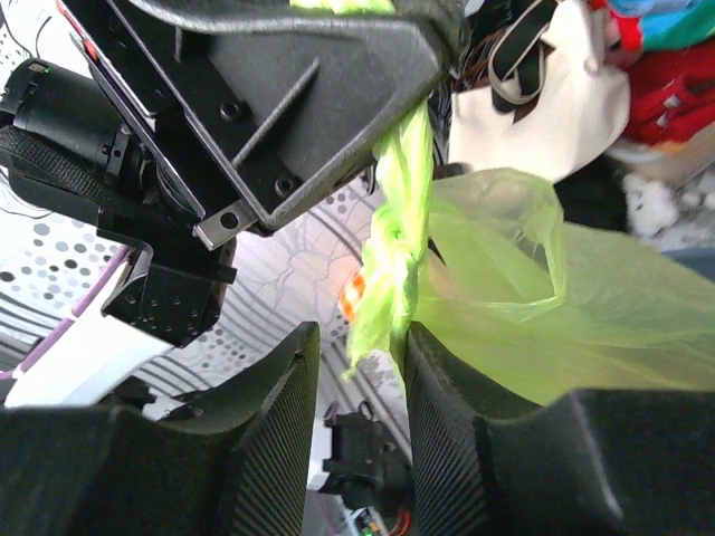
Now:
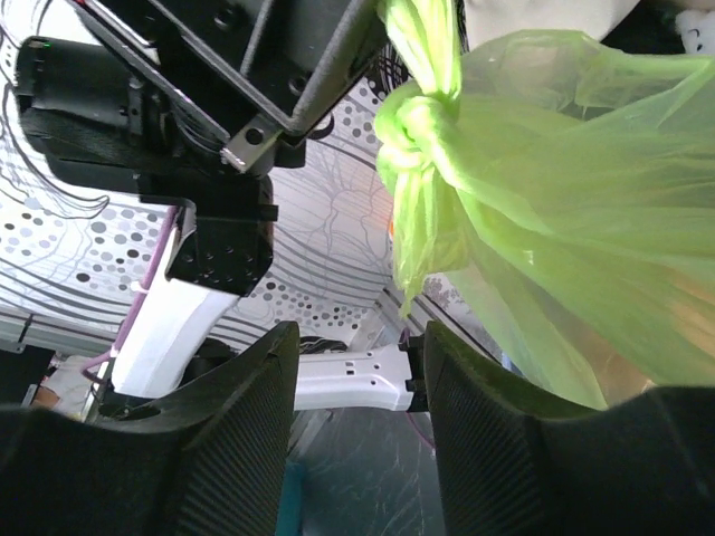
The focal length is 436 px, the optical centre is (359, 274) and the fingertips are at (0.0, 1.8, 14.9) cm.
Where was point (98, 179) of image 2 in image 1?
[58, 203]
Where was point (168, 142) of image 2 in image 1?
[142, 186]
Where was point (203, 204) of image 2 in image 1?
[162, 252]
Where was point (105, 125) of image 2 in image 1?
[83, 159]
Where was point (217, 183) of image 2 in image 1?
[182, 234]
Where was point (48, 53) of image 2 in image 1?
[45, 78]
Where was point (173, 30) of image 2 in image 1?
[178, 107]
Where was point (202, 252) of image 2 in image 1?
[147, 298]
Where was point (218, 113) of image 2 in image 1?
[200, 190]
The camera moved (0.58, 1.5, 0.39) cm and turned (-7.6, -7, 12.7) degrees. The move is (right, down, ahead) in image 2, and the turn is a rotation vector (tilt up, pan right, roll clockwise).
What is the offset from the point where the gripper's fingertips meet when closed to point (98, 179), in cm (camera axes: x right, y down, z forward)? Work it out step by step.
Match in image 1: (58, 203)
Lens distortion: small
Corrected for the turn = (58, 203) rotated by (7.6, 7, -12.7) degrees = (112, 210)
Parallax in y = 210 - 179 = 31 px
Pixels from centre = 210 - 274 = -64 px
Depth = (focal length · move down - pixels from centre · move ahead) / parallax = (436 · 1.5 - (-64) · 0.39) / 31 = (654 - (-24.96)) / 31 = 678.96 / 31 = 21.9 cm
Right of the camera ≈ -13.3 cm
Down from the camera ≈ -4.8 cm
From the fingertips = (right, down, depth) - fingertips = (-13.3, -4.8, 21.9) - (0.0, 1.8, 14.9) = (-13.3, -6.6, 7.0) cm
Between the fingers? no
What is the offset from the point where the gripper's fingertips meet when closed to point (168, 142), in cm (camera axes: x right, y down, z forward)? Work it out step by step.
Match in image 1: (142, 186)
Lens distortion: small
Corrected for the turn = (142, 186) rotated by (7.6, 7, -12.7) degrees = (180, 174)
Parallax in y = 174 - 142 = 32 px
Pixels from centre = 174 - 274 = -100 px
Depth = (focal length · move down - pixels from centre · move ahead) / parallax = (436 · 1.5 - (-100) · 0.39) / 32 = (654 - (-39)) / 32 = 693 / 32 = 21.7 cm
Right of the camera = (x - centre x) · depth / focal length = (168 - 359) · 21.7 / 436 = -9.5 cm
Down from the camera = (y - centre y) · depth / focal length = (142 - 274) · 21.7 / 436 = -6.6 cm
From the fingertips = (right, down, depth) - fingertips = (-9.5, -6.6, 21.7) - (0.0, 1.8, 14.9) = (-9.5, -8.4, 6.8) cm
Between the fingers? no
